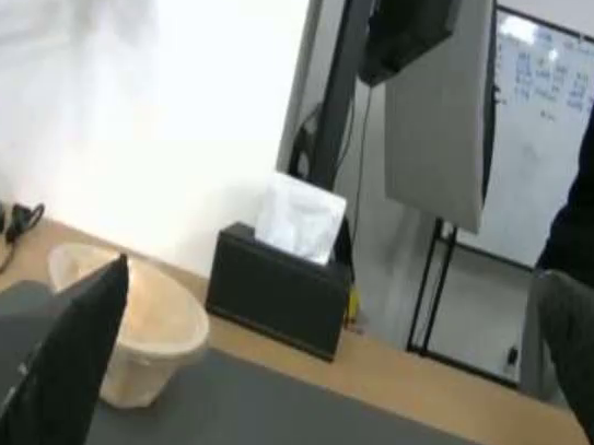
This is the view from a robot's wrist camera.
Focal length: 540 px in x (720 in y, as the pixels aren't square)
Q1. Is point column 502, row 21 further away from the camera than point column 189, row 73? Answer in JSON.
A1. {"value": true}

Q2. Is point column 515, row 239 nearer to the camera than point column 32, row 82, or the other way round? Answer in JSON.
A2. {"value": "point column 32, row 82"}

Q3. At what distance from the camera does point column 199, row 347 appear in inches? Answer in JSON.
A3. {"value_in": 18.2}

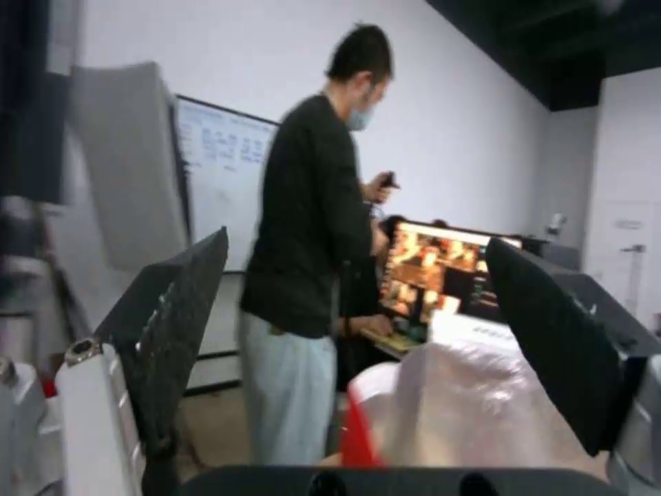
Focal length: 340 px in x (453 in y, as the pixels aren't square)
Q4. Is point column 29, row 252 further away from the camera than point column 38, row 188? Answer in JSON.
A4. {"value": true}

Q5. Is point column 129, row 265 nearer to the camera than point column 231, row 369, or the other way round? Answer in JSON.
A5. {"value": "point column 129, row 265"}

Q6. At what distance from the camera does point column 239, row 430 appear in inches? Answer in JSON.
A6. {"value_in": 95.1}

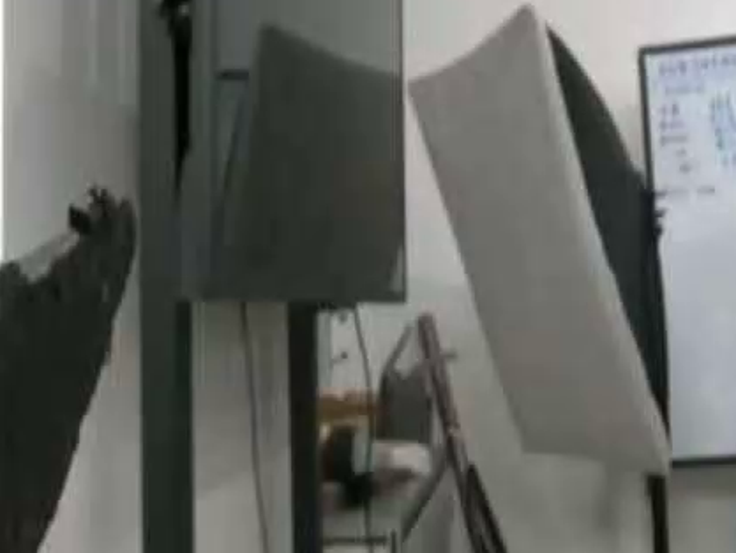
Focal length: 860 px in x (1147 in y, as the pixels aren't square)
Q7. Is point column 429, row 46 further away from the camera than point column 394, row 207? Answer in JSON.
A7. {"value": true}

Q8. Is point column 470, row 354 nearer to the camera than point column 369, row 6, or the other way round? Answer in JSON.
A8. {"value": "point column 369, row 6"}

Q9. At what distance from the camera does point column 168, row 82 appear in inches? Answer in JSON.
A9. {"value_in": 33.7}

